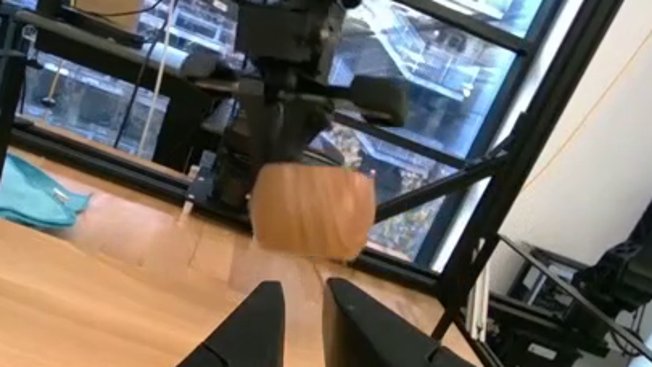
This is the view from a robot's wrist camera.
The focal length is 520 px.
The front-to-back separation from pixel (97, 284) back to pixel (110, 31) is 753 mm.
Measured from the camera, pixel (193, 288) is 436 mm away.
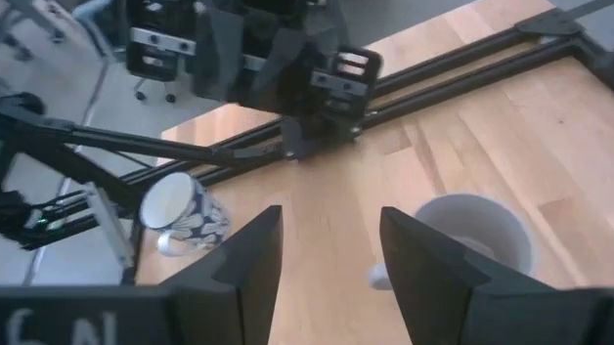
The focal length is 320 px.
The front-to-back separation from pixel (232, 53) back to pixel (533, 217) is 139 mm.
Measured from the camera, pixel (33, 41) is 3994 mm away.
